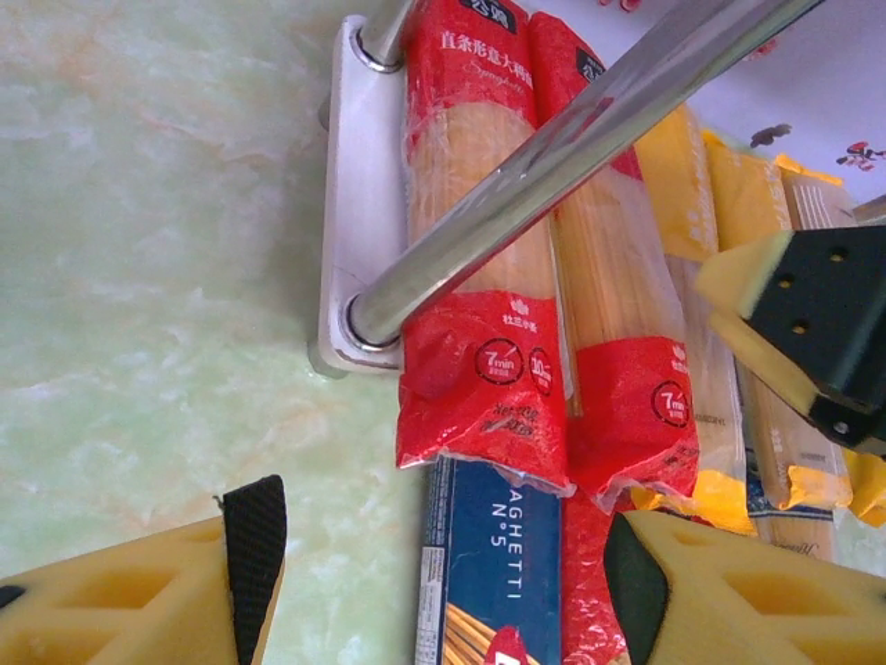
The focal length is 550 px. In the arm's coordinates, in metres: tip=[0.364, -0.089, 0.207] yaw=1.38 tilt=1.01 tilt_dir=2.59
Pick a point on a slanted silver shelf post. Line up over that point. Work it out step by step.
Slanted silver shelf post: pixel (702, 38)
Spot straight below the gripper: (245, 536)
Offset right in the picture: about 0.026 m
Offset up in the picture: about 0.080 m
Picture right, in the arm's axes = (cos(yaw), sin(yaw)) = (cos(1.38), sin(1.38)) = (0.190, 0.982)
Picture up, in the arm's axes = (-sin(yaw), cos(yaw)) = (-0.982, 0.190)
Move = offset right * picture right + offset up * picture up = 0.026 * (0.190, 0.982) + 0.080 * (-0.982, 0.190) = (-0.074, 0.041) m
Goal = tip + move = (0.364, -0.089) + (-0.074, 0.041) = (0.290, -0.048) m
Distance to move = sqrt((-0.074)^2 + 0.041^2) = 0.085 m
Lined up already (within 0.02 m)? 0.085 >= 0.02, so no
